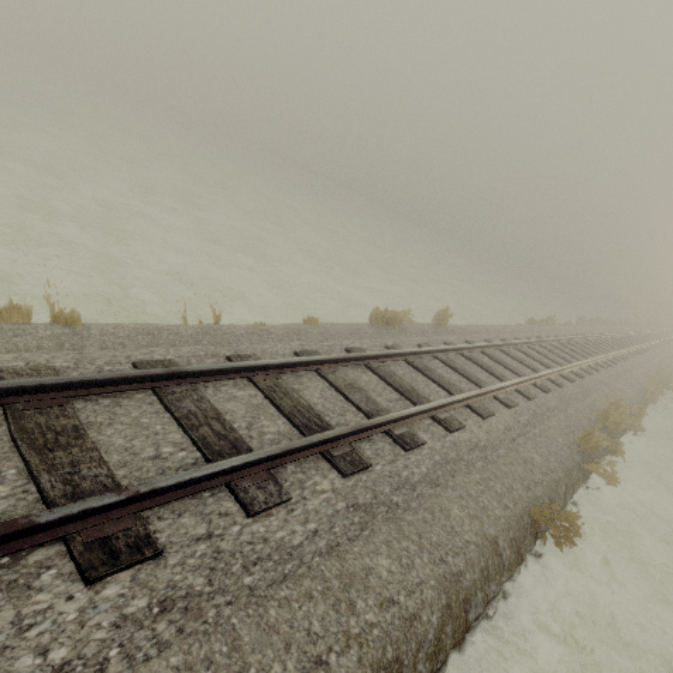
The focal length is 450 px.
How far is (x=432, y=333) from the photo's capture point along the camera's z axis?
13.1 meters

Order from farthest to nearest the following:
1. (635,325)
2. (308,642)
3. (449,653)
(635,325), (449,653), (308,642)

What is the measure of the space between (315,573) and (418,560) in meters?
1.27

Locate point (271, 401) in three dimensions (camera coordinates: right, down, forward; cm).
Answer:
(-86, 85, 591)

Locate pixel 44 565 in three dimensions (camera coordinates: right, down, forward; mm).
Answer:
(-1964, 1531, 2974)

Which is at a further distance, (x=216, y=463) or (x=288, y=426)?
(x=288, y=426)

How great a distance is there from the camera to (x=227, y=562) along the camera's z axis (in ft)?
11.9

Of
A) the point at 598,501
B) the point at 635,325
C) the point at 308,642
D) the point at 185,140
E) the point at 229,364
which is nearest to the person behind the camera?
the point at 308,642

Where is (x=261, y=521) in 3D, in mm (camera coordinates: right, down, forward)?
(-686, 1675, 4107)

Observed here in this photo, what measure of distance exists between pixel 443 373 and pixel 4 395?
7.99 m

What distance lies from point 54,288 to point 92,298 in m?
0.69

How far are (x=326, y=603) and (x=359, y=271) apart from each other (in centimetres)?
1948

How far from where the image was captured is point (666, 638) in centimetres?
727

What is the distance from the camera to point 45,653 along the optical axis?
2.59 meters

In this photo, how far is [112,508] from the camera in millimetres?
3438

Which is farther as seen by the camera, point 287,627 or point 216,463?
point 216,463

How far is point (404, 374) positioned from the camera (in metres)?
8.85

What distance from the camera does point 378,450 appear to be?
603 cm

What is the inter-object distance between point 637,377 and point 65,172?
2505cm

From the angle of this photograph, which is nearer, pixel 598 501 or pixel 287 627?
pixel 287 627

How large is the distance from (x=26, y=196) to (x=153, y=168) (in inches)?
475

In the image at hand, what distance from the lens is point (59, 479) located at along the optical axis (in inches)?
139
